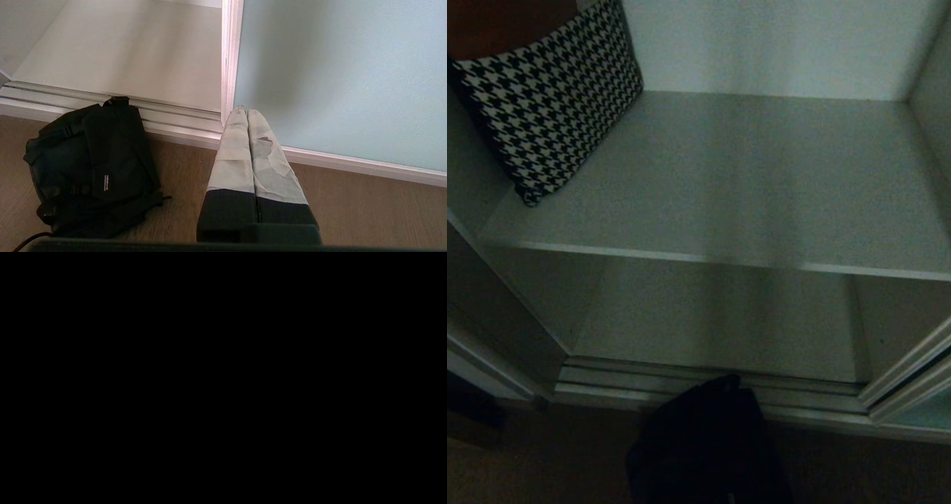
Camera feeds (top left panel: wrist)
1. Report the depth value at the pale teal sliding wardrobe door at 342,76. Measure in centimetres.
about 37 centimetres
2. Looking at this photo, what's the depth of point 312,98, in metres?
about 0.43 metres
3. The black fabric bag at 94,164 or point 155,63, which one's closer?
the black fabric bag at 94,164
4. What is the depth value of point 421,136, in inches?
about 19 inches
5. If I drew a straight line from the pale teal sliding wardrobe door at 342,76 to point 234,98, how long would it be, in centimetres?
about 20 centimetres
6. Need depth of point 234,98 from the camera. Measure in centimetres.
about 46 centimetres
